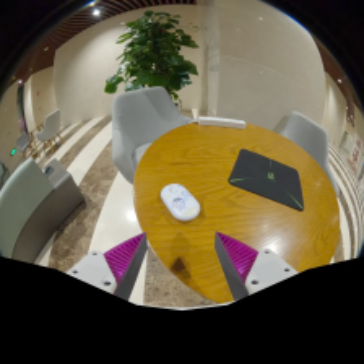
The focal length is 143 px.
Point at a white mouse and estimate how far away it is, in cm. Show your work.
Location: (179, 202)
Endpoints: (170, 212), (189, 192)
Size in pixels = sqrt((189 - 170)^2 + (212 - 192)^2) = 28 px
Physical size ≈ 5.8 cm
Depth = focal length * physical size / size in pixels = 143 * 5.8 / 28 = 29.6 cm
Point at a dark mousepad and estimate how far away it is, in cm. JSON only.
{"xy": [267, 174], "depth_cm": 37.6}
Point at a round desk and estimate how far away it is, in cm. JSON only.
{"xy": [220, 195], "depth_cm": 32.6}
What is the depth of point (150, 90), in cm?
98.8
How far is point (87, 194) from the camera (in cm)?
130.8
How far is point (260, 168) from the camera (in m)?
0.40
